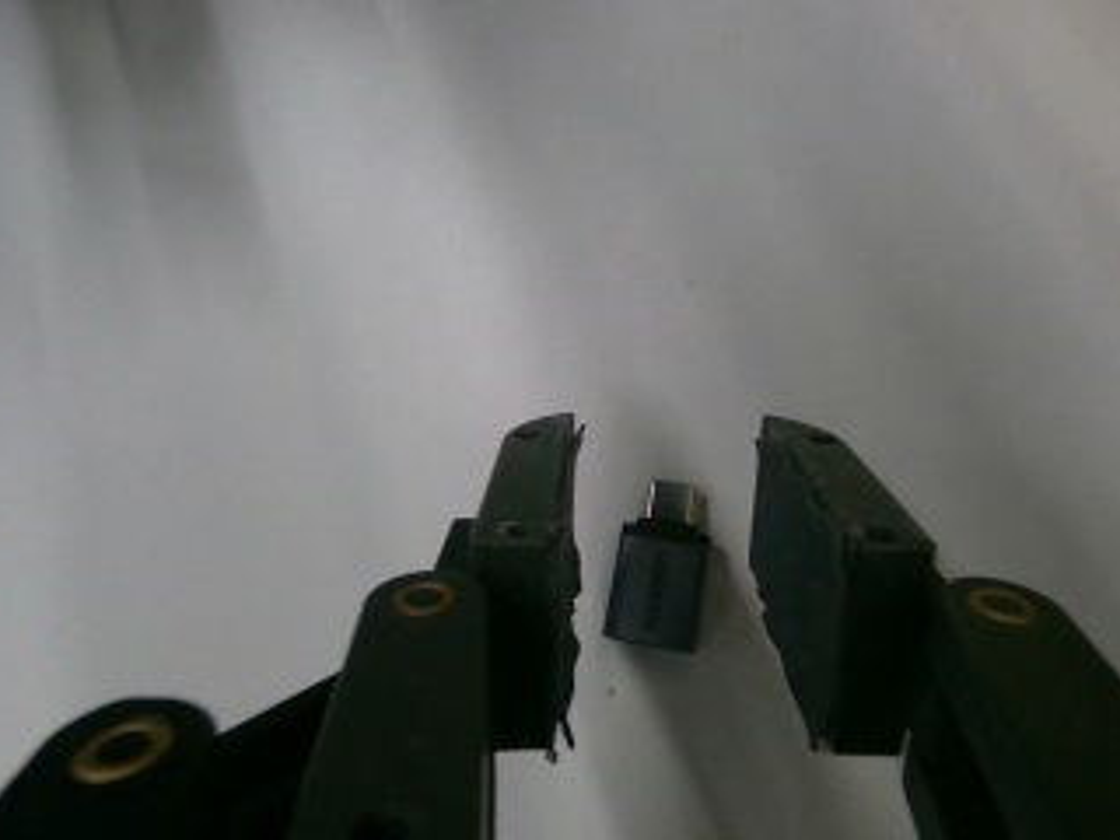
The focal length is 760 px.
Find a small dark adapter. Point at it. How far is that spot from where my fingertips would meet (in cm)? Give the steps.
Where the fingertips would meet: at (650, 464), depth: about 11.2 cm
Small dark adapter: at (666, 544), depth: about 12.0 cm
Forward = object depth - fingertip depth = 12.0 - 11.2 = 0.8 cm
Right of the fingertips: about 0.3 cm
Down from the fingertips: about 1.3 cm
Distance = sqrt(forward^2 + right^2 + down^2) = sqrt(0.8^2 + 0.3^2 + 1.3^2) = 1.6 cm
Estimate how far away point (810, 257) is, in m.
0.143
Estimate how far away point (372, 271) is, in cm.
15.1
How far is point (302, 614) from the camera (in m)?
0.129
